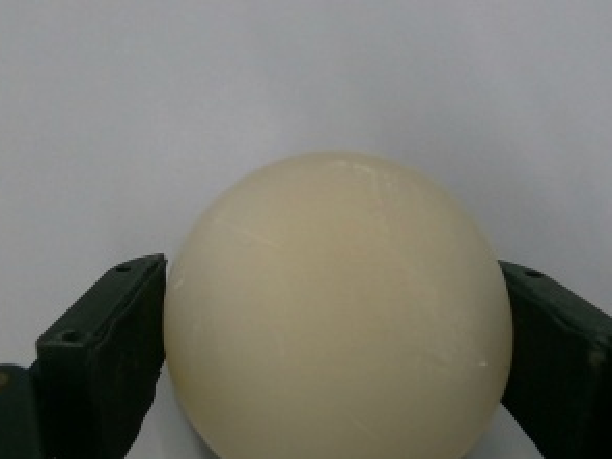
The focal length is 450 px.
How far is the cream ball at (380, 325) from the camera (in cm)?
7.8
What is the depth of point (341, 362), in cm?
7.0
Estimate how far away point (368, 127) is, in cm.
12.3
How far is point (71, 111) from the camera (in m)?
0.125
